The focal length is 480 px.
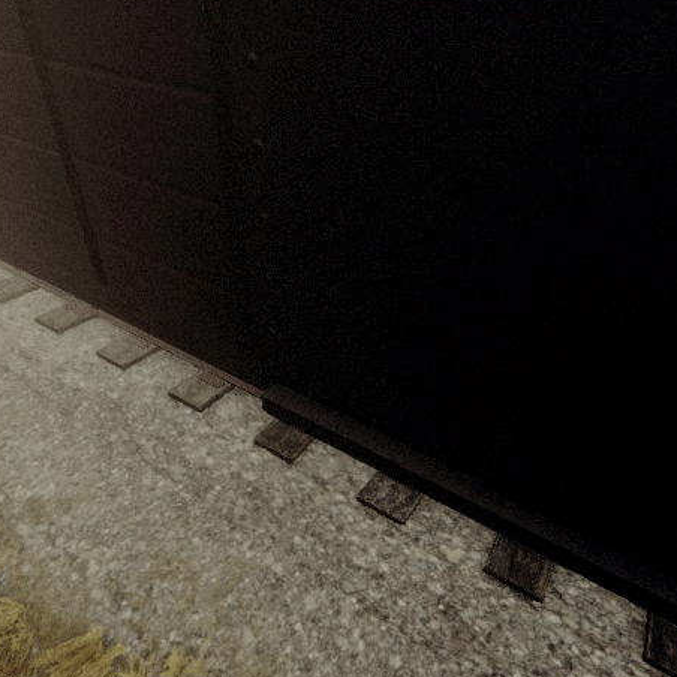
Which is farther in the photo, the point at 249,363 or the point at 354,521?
the point at 354,521

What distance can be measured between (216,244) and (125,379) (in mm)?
2755

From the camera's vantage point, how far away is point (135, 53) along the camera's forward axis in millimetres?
2304

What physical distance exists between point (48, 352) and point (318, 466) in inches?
123

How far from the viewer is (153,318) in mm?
3403

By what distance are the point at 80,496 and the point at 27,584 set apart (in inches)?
24.9

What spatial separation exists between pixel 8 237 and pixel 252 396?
232 cm

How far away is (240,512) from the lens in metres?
3.80

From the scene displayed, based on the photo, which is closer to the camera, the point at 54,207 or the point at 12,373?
the point at 54,207

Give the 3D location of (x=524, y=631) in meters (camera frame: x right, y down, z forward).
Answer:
(1.19, 1.85, 2.97)

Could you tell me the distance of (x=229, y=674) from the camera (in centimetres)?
299

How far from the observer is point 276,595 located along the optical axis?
3.33 metres

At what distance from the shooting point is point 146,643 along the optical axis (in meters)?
3.16

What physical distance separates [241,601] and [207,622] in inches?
8.9

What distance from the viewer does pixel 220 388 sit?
467 cm

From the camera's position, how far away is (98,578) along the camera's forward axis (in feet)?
11.4

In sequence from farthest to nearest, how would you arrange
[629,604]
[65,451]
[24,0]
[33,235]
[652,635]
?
[65,451] > [33,235] > [629,604] > [652,635] > [24,0]

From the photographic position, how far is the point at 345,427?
2652 millimetres

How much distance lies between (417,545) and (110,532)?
2.23 metres

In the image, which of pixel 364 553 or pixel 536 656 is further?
pixel 364 553

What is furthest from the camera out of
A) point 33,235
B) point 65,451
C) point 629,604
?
point 65,451

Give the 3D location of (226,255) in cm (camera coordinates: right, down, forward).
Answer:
(-58, -45, 264)

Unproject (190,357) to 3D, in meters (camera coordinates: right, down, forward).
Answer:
(-1.45, 0.18, 5.00)
